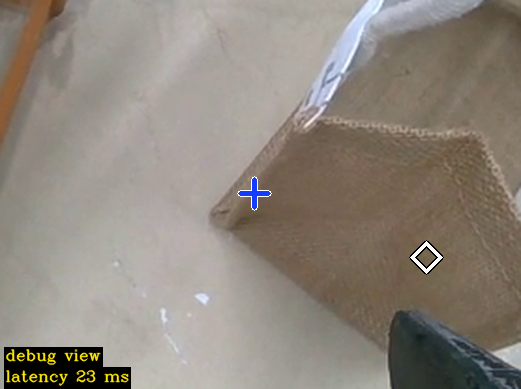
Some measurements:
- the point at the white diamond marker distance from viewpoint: 32 centimetres
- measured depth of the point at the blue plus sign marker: 34 centimetres
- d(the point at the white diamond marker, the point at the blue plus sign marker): 8 centimetres
